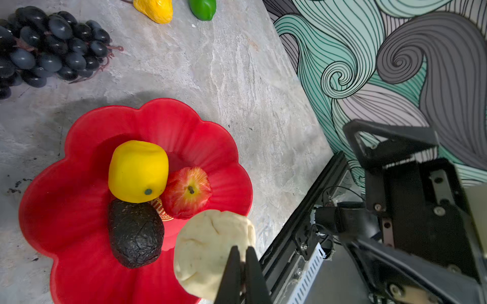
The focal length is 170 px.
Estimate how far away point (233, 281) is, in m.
0.068
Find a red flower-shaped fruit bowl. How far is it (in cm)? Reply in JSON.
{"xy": [63, 212], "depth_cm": 17.1}
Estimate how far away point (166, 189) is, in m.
0.212
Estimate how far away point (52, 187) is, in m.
0.164
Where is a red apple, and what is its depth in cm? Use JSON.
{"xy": [186, 194], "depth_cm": 21.3}
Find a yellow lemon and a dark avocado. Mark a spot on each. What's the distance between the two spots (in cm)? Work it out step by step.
Yellow lemon: at (139, 165), depth ≈ 18.4 cm
Dark avocado: at (136, 228), depth ≈ 18.7 cm
Offset in the image plane ≈ 6.5 cm
Depth offset = 18.7 − 18.4 = 0.3 cm
Total distance = √(offset in the image plane² + depth offset²) = √(6.5² + 0.3²) = 6.5 cm
